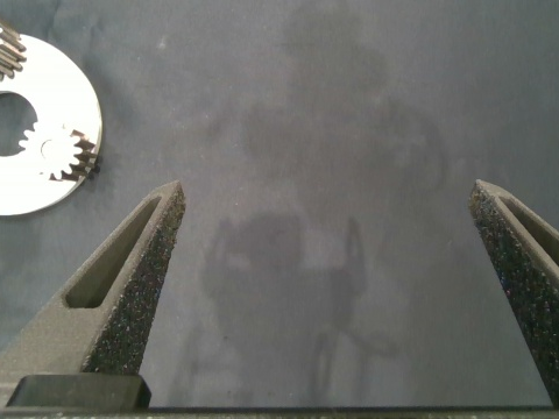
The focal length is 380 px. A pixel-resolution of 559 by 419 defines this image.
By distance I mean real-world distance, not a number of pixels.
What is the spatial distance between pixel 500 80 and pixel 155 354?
0.361 m

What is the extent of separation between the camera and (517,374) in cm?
30.9

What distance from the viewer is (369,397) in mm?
304

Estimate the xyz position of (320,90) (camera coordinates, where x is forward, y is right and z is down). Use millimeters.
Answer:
(306, 34, -97)

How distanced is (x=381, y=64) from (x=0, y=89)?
298 mm

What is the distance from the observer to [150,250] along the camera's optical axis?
0.097 m

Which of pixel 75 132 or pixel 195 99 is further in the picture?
pixel 195 99

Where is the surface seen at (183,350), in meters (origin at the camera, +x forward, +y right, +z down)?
(0.300, -0.076, 0.112)

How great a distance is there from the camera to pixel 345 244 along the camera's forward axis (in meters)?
0.305

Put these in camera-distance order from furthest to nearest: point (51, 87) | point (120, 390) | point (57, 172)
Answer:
point (51, 87) → point (57, 172) → point (120, 390)

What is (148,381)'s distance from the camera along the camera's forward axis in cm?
29.9

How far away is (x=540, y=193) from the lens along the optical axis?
1.020 ft

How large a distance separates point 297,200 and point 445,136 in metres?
0.134

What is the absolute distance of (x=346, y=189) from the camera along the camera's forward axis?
0.305 meters

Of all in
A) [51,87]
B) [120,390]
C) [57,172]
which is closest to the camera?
[120,390]

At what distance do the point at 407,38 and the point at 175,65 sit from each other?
0.190m

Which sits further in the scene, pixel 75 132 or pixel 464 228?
pixel 464 228

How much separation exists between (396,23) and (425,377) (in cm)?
29.4

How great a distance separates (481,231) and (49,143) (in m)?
0.275

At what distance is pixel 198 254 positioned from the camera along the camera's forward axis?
0.987 ft

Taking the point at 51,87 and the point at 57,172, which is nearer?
the point at 57,172

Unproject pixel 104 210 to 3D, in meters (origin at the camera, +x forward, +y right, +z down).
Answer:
(0.299, -0.136, 0.000)

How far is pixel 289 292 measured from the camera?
0.994 feet
